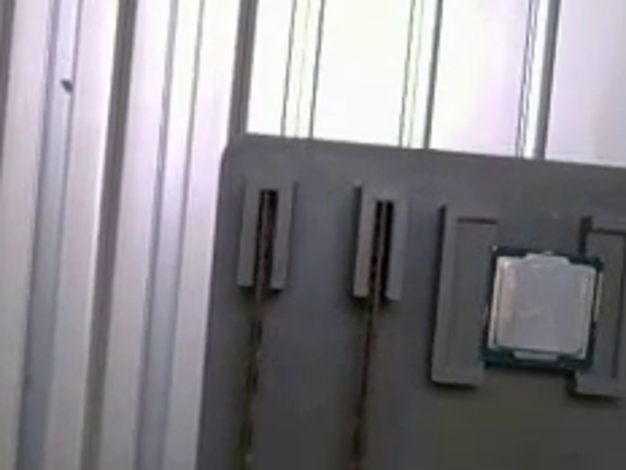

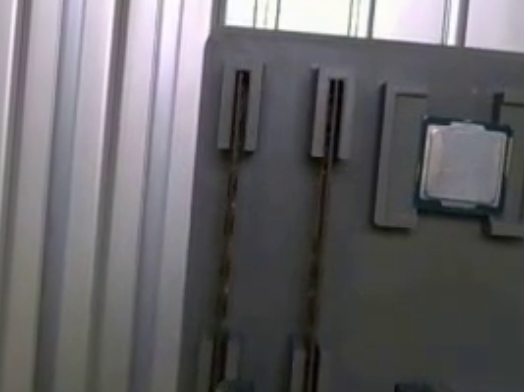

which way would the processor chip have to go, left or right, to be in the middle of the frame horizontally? left
